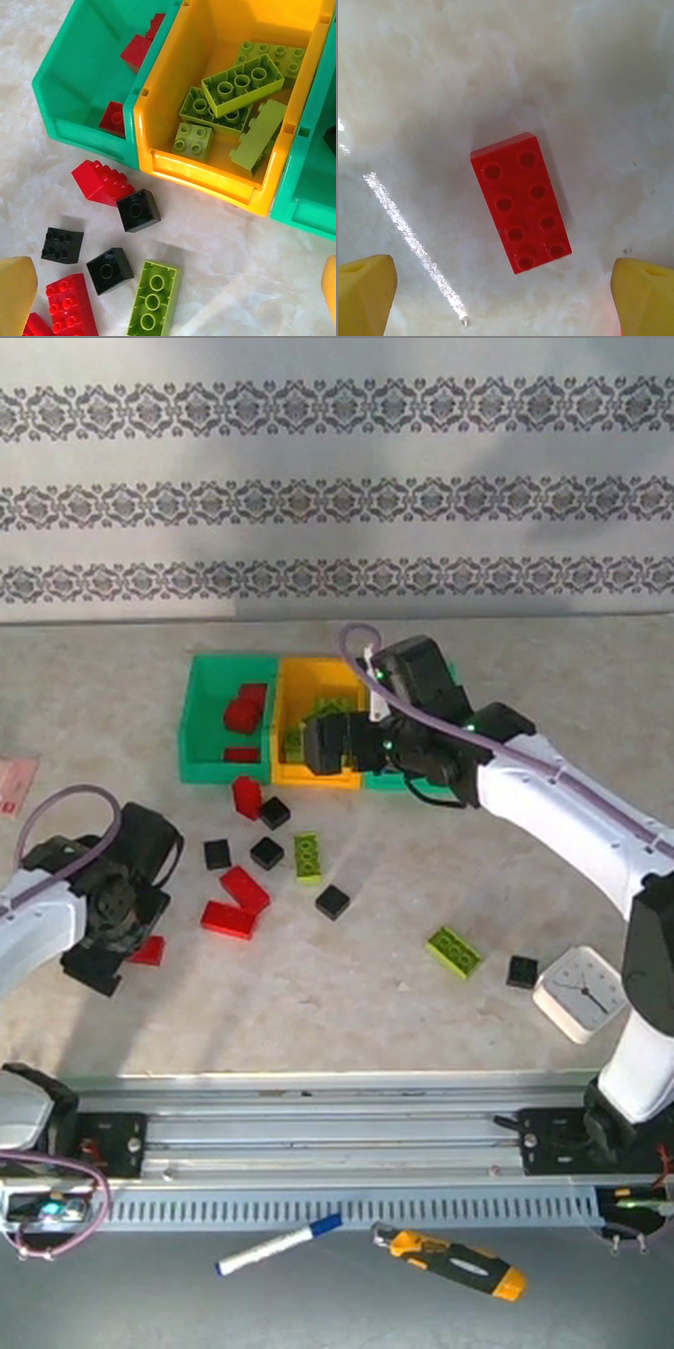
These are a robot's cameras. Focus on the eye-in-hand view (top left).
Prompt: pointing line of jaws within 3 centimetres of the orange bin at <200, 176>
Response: No.

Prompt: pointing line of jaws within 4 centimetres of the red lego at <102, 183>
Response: No.

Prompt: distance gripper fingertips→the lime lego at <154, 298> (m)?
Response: 0.184 metres.

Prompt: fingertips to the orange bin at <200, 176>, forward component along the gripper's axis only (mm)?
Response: 146 millimetres.

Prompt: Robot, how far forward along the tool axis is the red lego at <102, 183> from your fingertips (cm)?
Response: 14.6 centimetres.

